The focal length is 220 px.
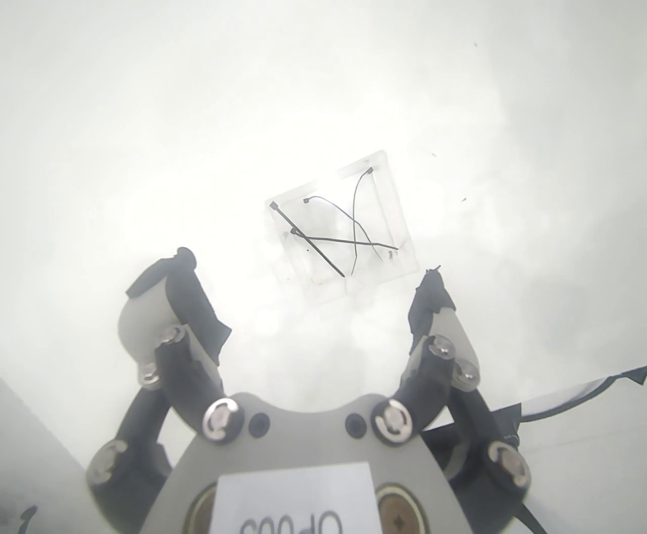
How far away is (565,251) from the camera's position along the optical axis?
204 millimetres

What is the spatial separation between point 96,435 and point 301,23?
505mm

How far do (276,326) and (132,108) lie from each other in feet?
0.78

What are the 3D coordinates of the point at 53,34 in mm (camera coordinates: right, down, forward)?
(-216, -194, 189)

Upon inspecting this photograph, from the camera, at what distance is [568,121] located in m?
0.18

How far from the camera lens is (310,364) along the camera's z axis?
247mm

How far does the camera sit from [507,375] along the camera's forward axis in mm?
237

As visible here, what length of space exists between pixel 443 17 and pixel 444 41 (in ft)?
0.05

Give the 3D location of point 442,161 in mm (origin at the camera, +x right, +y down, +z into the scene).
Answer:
(112, -89, 192)

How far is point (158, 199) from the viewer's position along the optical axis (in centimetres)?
21.4

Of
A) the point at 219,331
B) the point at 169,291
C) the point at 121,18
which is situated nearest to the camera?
the point at 169,291

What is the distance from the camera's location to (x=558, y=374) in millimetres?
233

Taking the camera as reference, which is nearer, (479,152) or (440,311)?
(440,311)

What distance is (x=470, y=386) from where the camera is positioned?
8.0cm

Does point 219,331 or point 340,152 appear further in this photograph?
point 340,152

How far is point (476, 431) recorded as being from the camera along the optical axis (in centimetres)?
7.1
